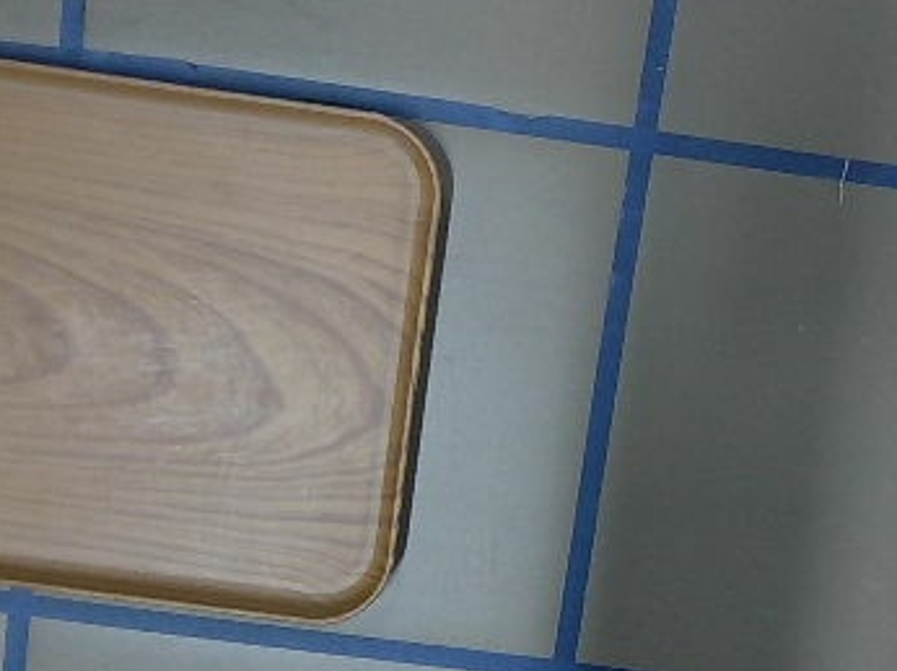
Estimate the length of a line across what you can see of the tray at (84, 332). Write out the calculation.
Physical size ≈ 22.3 cm
Edge pixels: (34, 585), (98, 76)
Size in pixels = √((98 - 34)² + (585 - 76)²) = 513 px
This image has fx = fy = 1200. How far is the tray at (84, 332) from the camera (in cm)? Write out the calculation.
Depth = focal length × physical size / size in pixels = 1200 × 22.3 / 513 = 52.2 cm
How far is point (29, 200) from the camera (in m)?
0.50
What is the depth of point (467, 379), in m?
0.52
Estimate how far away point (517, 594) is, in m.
0.53
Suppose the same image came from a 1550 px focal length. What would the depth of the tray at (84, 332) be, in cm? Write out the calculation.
Depth = focal length × physical size / size in pixels = 1550 × 22.3 / 513 = 67.4 cm
